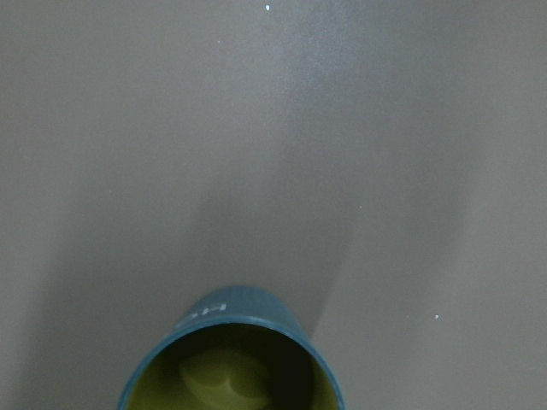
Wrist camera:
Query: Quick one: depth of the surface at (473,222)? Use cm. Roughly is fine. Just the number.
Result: 25
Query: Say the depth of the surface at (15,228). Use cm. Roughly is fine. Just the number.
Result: 23
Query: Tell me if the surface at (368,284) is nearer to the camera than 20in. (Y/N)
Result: Y
